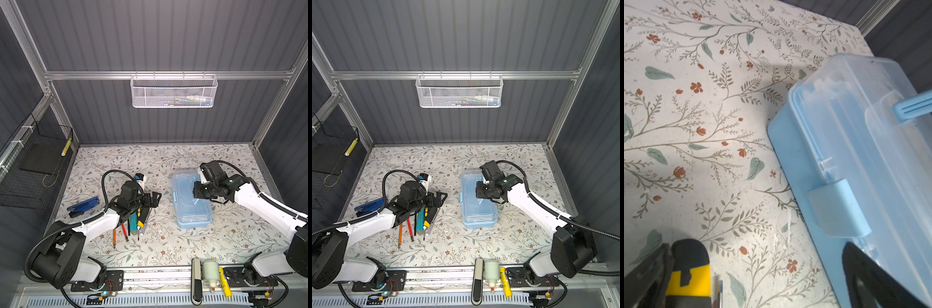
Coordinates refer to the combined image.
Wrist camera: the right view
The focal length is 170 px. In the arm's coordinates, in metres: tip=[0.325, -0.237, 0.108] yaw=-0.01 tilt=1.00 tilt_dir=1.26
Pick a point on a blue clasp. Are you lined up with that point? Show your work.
Blue clasp: pixel (838, 210)
Spot straight below the gripper: (715, 251)
Error right in the image ≈ 0.096 m
Error up in the image ≈ 0.031 m
Image right, in the arm's axes = (cos(yaw), sin(yaw)) = (cos(-0.01), sin(-0.01)) = (1.000, -0.010)
Image up, in the arm's axes = (-sin(yaw), cos(yaw)) = (0.010, 1.000)
Move = error right × image right + error up × image up = 0.096 × (1.000, -0.010) + 0.031 × (0.010, 1.000) = (0.096, 0.030) m
Goal = tip + move = (0.325, -0.237) + (0.096, 0.030) = (0.421, -0.207) m
Distance to move = √(0.096² + 0.030²) = 0.101 m
Lined up (within 0.02 m)? 0.101 ≥ 0.02, so no
